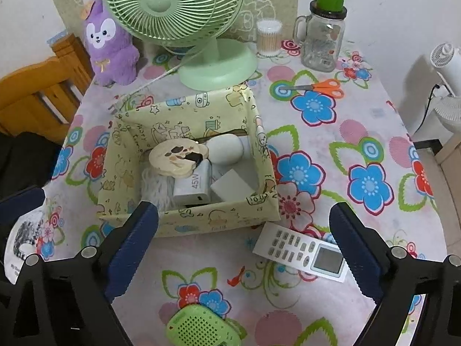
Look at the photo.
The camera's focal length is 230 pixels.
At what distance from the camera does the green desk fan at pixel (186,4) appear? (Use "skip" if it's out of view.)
Approximately 25.0cm.

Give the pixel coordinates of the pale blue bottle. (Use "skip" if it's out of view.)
skip

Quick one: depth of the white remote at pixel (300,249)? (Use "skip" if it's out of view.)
Approximately 24.5cm.

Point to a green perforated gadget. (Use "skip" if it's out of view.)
(204,334)

